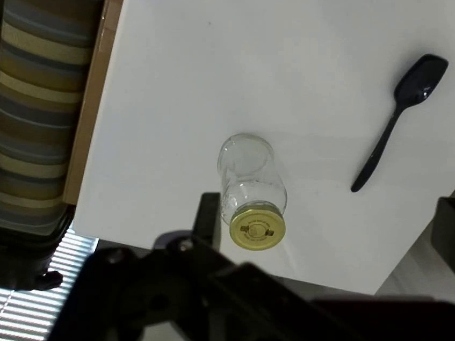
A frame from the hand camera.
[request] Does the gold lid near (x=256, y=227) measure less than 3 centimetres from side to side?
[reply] no
